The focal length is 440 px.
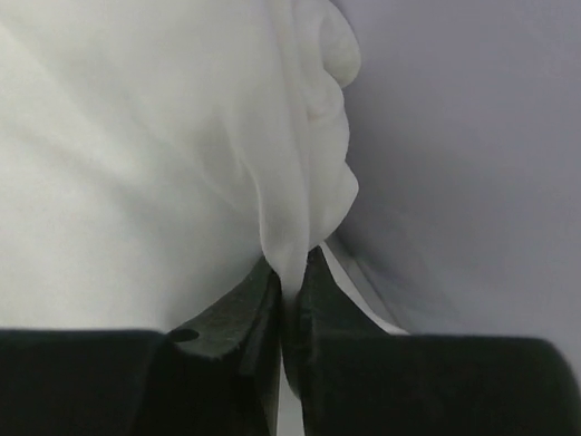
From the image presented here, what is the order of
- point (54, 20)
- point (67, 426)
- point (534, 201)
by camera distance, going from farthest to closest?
point (54, 20)
point (534, 201)
point (67, 426)

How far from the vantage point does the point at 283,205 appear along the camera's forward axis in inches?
5.13

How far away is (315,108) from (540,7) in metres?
0.067

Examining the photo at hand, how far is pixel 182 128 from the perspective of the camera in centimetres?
14.0

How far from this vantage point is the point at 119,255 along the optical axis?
0.144 m

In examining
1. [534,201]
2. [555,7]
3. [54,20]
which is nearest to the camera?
[555,7]

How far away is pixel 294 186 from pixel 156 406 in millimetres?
100

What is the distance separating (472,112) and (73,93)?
12.1 cm

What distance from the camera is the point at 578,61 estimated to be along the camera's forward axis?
0.272 feet

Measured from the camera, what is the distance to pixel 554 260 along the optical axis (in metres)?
0.125

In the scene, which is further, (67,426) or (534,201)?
(534,201)

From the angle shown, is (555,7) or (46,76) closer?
(555,7)

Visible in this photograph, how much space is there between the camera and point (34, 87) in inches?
5.52

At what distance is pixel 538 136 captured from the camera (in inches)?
3.98

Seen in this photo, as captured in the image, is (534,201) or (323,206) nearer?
(534,201)

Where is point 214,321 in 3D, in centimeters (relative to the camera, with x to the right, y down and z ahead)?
(-1.4, 1.9, 8.4)

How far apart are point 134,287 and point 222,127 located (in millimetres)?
59

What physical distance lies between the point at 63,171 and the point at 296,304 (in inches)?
3.75

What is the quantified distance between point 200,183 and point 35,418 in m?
0.118

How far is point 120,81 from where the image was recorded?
0.454ft

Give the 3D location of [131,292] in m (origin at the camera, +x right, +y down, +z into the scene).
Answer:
(-0.051, 0.024, 0.144)

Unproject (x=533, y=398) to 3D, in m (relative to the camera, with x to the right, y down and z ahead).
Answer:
(0.017, 0.013, 0.031)

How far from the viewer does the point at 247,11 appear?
12.1 centimetres
